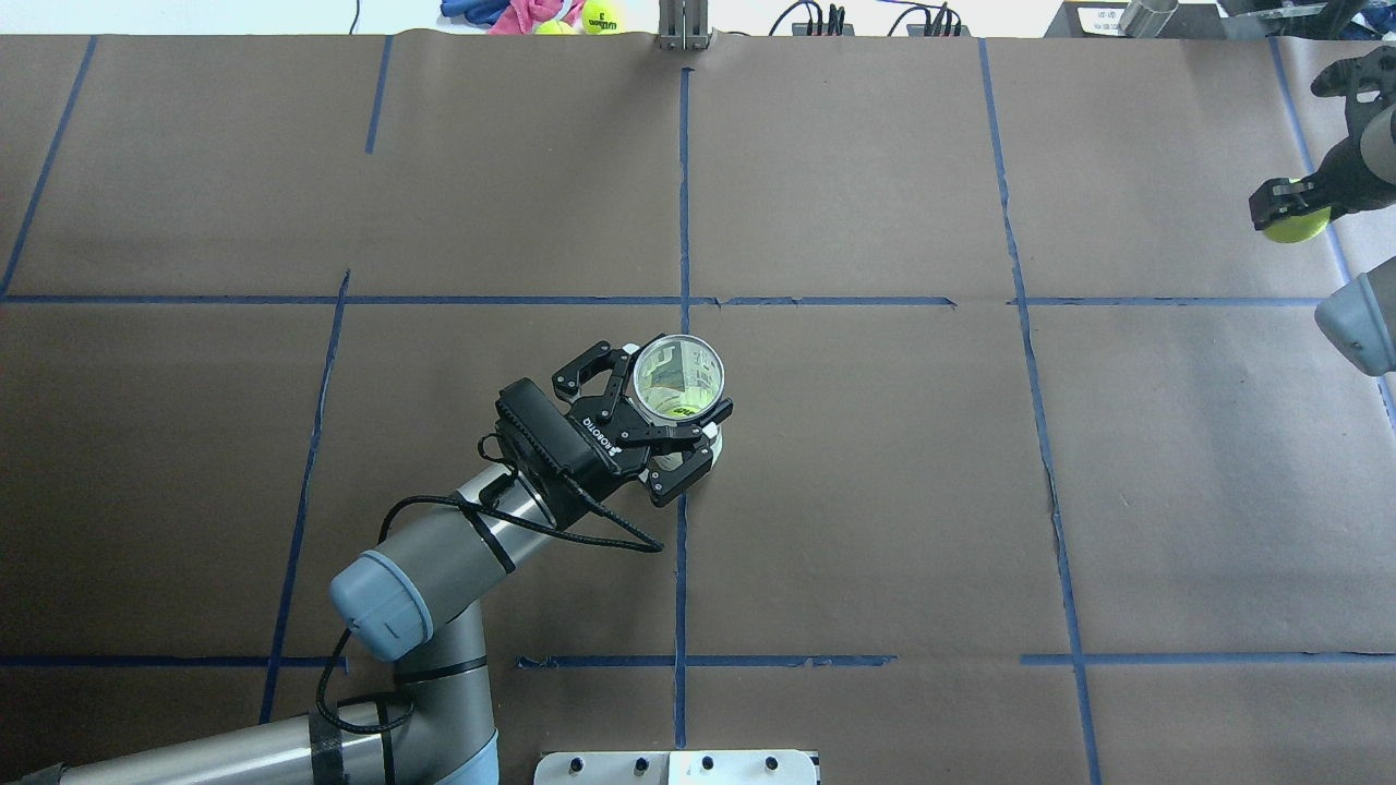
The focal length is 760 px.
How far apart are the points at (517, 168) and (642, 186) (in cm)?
16.2
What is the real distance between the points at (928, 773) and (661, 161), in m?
0.749
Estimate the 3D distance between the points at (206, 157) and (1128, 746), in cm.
124.0
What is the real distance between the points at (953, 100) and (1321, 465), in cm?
60.3
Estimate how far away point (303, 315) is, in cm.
89.0
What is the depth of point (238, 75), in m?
1.018
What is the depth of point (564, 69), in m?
1.021
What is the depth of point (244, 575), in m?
0.788
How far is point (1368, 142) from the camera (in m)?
0.670
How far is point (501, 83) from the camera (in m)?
1.018
